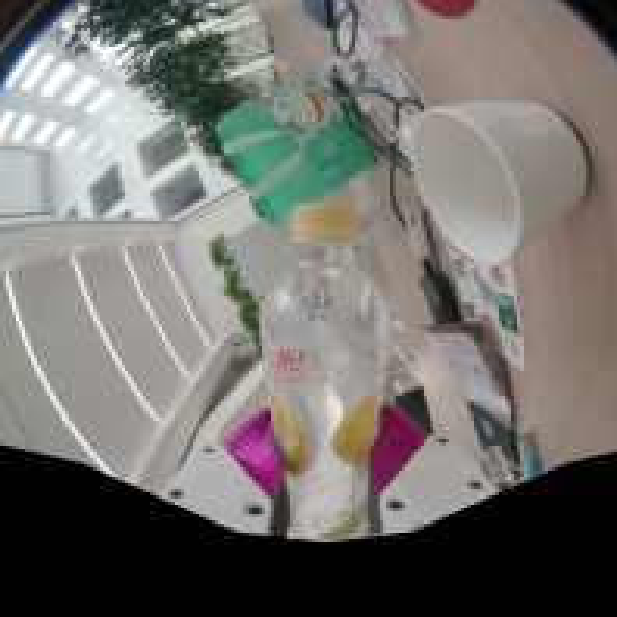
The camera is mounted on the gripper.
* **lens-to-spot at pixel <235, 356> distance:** 8.54 m
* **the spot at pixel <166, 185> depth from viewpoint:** 5.74 m
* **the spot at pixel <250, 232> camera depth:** 2.72 m
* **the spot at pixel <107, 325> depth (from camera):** 4.18 m
